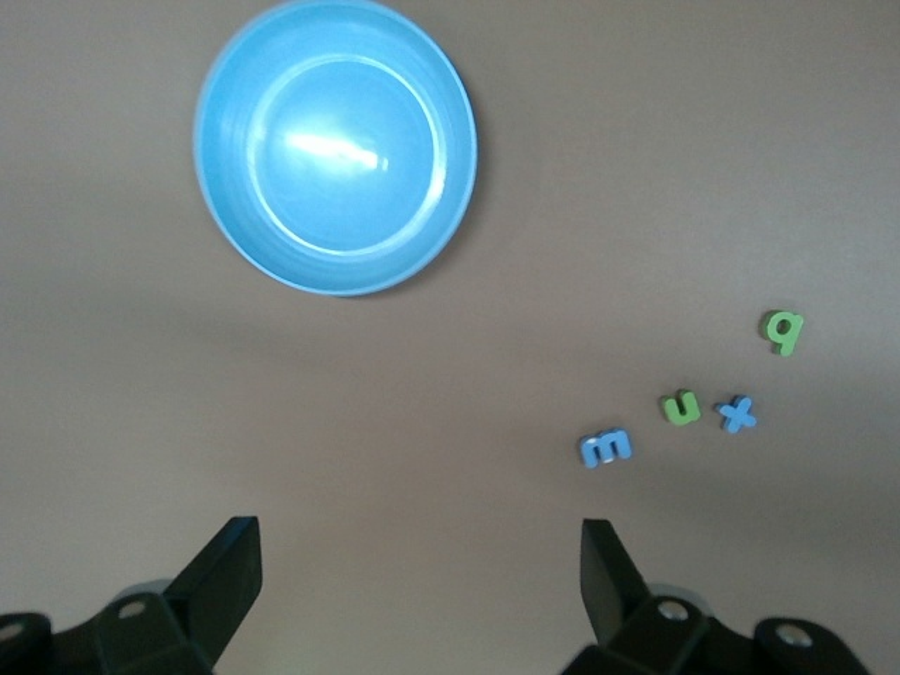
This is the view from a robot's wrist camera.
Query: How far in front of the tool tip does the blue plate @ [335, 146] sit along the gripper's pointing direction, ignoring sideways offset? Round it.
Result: The blue plate @ [335, 146] is 0.25 meters ahead.
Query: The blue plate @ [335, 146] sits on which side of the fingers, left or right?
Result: From what I can see, left.
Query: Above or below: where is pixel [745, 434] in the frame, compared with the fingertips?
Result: Pixel [745, 434] appears above the fingertips in the frame.
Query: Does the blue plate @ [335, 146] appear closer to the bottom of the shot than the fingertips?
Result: No.
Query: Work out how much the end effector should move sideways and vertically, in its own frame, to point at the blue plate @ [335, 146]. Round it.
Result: It's 0.08 meters to the left and 0.18 meters up in the gripper's frame.
